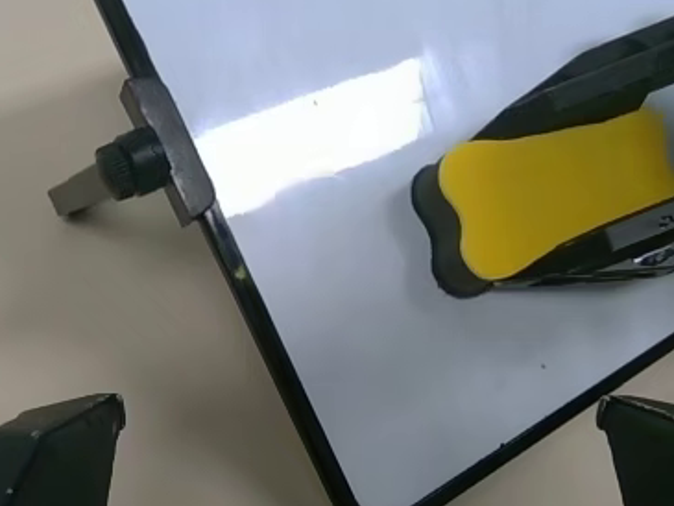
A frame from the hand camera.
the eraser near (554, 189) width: 1.0 in
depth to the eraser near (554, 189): 6.7 in
